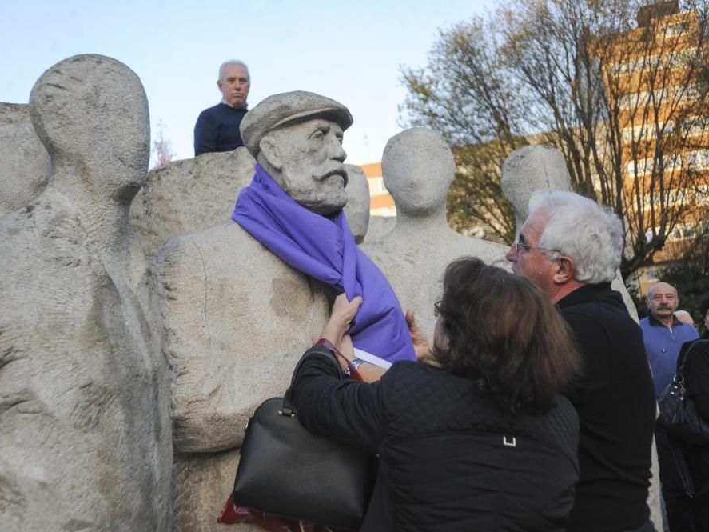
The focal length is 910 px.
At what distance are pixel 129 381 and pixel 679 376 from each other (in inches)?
117

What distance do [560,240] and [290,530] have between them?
3.84 feet

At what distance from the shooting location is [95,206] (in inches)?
101

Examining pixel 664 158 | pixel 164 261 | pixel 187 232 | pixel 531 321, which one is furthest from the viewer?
pixel 664 158

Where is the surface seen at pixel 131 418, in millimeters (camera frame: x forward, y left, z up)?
(2506, 619, -422)

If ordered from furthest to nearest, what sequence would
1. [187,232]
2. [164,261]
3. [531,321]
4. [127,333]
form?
[187,232], [164,261], [127,333], [531,321]

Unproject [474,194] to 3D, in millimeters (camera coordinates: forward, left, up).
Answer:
(19558, -2583, 1533)

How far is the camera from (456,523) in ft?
6.81

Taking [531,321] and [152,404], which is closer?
[531,321]

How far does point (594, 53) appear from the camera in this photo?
17.7 m

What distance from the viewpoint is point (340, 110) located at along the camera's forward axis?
10.8 feet

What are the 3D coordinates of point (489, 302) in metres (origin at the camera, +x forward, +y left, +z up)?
(2.18, -0.32, -0.09)

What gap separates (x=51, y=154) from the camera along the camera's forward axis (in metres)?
2.56

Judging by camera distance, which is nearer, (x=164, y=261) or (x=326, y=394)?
(x=326, y=394)

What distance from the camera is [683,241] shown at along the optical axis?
60.1 feet

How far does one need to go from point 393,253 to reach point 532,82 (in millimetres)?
15033

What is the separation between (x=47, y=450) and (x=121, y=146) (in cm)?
87

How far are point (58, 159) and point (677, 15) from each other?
16.6 m

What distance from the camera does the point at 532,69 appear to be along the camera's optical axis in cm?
1853

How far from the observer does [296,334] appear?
10.3 ft

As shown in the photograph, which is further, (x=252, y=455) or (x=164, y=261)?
(x=164, y=261)

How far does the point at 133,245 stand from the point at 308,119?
0.87m

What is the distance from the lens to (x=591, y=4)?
58.1 ft
